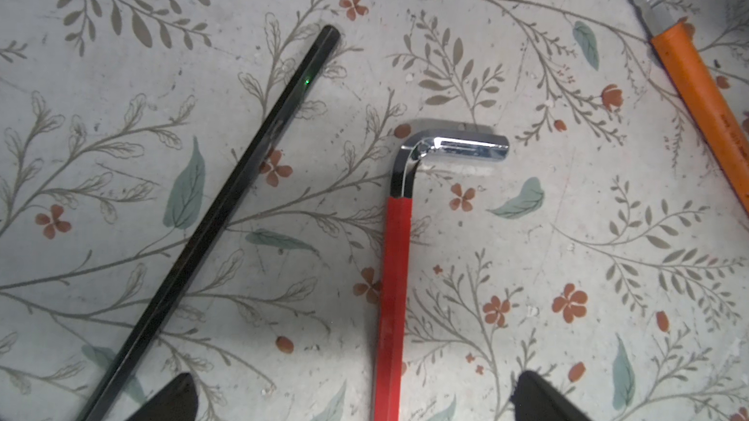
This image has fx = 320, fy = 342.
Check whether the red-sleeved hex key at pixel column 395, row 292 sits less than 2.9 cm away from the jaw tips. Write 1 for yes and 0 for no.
0
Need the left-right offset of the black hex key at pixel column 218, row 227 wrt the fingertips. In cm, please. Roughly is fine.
Left 5 cm
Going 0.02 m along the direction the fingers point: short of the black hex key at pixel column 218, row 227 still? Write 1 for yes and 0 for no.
1
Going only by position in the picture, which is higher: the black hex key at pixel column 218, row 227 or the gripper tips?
The black hex key at pixel column 218, row 227
